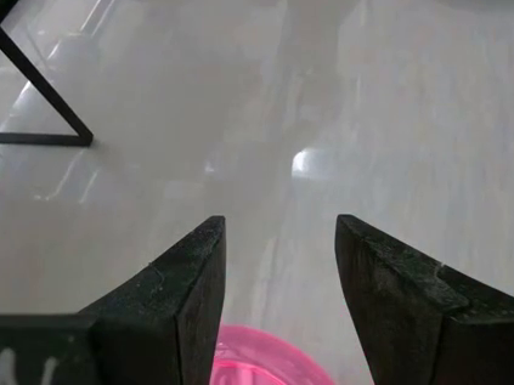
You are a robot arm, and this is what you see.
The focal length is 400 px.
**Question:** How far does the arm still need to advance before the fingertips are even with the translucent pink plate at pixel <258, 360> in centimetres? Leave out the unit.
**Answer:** 7.5

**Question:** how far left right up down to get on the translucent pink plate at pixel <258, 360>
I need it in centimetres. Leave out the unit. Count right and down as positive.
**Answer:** [-0.4, 12.2]

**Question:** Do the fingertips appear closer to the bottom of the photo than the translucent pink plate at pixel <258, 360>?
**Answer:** no

